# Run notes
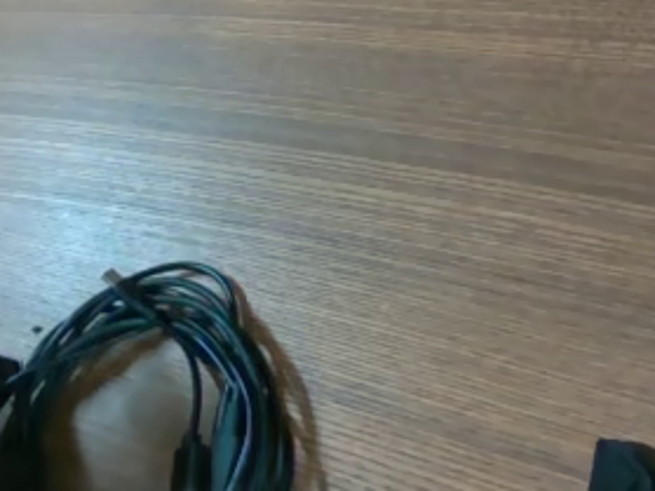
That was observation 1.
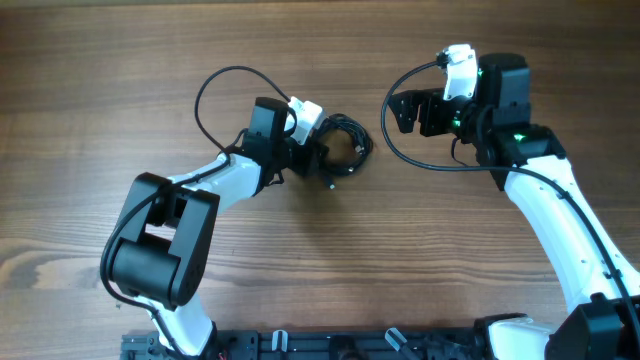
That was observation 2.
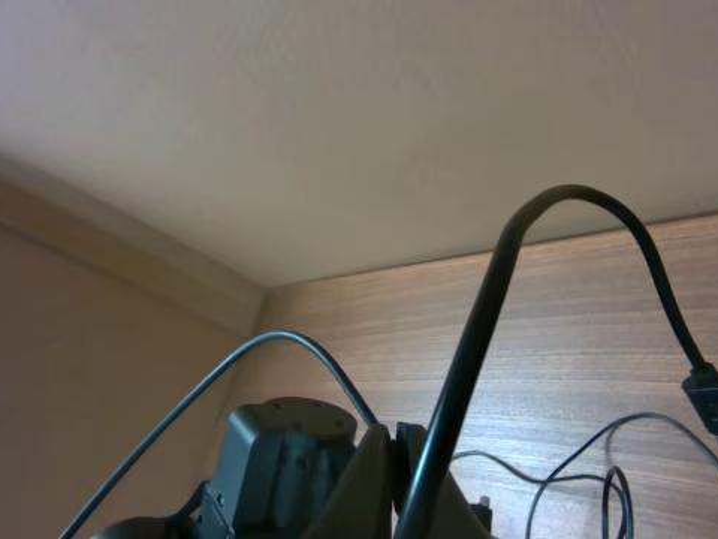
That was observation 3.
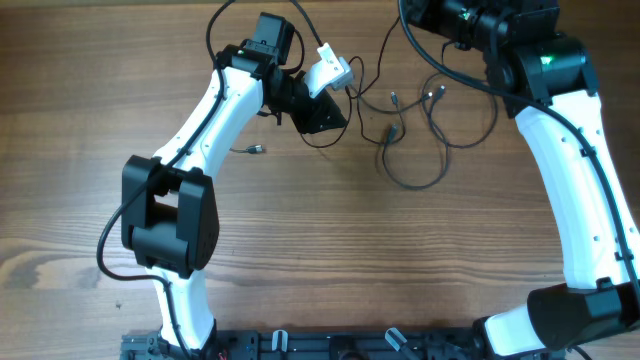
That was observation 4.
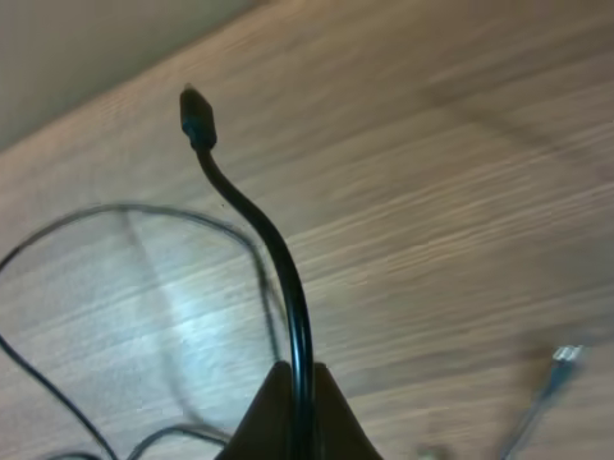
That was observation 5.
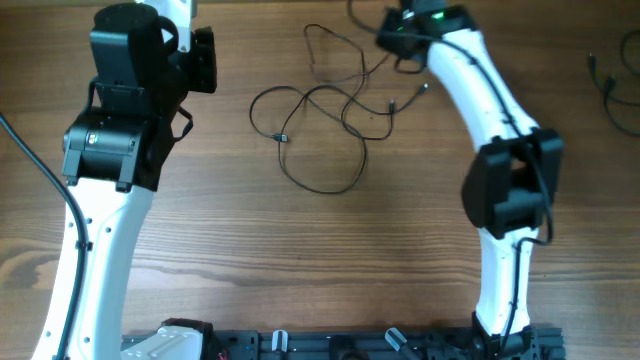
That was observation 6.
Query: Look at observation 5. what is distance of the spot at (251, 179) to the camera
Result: 0.243 meters
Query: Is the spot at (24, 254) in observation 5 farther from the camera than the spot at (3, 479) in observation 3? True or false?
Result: false
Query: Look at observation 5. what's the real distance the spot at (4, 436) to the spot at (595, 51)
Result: 0.428 meters
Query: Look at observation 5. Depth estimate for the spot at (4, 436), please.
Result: 0.287 meters
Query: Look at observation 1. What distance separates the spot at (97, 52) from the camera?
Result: 0.388 meters
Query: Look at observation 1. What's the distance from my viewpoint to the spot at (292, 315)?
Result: 0.311 meters
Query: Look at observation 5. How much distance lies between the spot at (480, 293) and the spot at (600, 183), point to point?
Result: 0.074 meters
